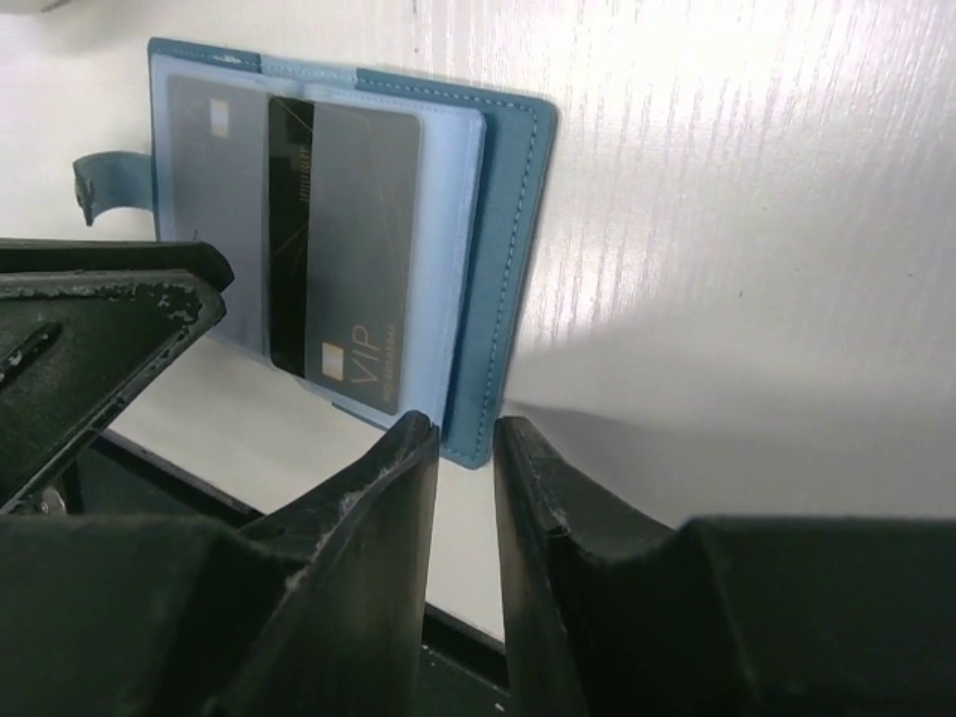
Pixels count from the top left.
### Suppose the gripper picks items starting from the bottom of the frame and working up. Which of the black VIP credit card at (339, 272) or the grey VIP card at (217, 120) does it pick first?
The black VIP credit card.

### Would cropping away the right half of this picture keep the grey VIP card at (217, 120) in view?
Yes.

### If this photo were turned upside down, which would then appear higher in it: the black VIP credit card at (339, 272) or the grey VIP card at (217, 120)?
The black VIP credit card.

